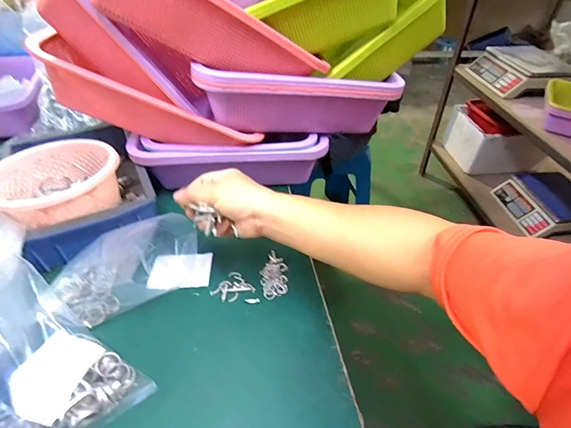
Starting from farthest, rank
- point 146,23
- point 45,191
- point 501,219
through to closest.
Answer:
point 501,219
point 45,191
point 146,23

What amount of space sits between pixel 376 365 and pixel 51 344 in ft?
3.106

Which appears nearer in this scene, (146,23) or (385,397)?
(146,23)

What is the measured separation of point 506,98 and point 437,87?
3.943 ft

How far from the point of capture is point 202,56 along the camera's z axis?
0.432 metres

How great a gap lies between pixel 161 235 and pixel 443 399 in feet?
3.156

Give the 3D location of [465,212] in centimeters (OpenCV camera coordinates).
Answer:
(79.5, -0.5, 142.0)

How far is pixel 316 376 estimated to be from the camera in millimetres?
355

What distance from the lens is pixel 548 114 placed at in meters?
0.850

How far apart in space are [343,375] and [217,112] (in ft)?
1.211

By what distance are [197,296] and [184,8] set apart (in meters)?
0.330

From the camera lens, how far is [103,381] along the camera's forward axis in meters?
0.348

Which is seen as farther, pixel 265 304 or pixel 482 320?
pixel 265 304

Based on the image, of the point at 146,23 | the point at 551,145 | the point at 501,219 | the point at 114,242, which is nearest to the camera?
the point at 146,23

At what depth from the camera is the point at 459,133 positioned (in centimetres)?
133.4

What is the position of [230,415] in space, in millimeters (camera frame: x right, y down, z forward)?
(-51, 193, 330)

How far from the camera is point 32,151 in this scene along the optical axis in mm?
501

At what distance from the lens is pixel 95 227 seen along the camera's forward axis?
46.1 centimetres

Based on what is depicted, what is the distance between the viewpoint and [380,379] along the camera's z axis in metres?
1.025

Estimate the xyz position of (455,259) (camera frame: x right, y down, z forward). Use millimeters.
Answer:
(143, 39, 272)

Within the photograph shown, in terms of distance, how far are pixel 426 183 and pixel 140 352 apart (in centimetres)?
151.4

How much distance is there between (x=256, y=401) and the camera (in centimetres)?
33.8

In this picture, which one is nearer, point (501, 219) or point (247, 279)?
point (247, 279)
